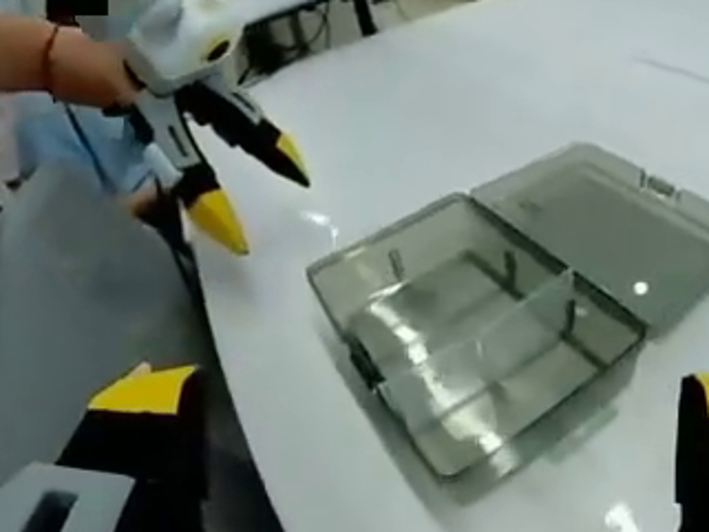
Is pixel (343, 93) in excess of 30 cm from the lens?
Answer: Yes.
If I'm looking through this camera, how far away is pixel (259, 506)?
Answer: 22.9 cm.
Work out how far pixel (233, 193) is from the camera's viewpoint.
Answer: 48.8 cm.
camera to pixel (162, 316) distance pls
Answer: 33.5 cm.
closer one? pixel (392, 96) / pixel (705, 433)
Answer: Pixel (705, 433).
